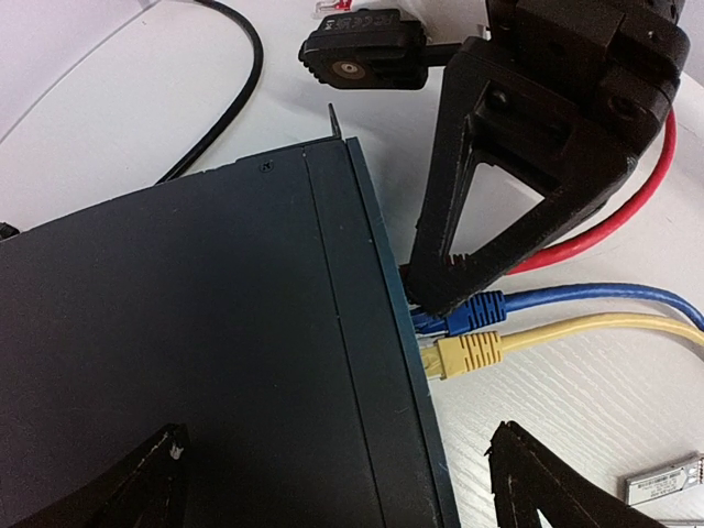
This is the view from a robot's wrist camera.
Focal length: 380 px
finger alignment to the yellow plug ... Right by 36 millimeters; up by 10 millimeters
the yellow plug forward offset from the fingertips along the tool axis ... 28 millimeters
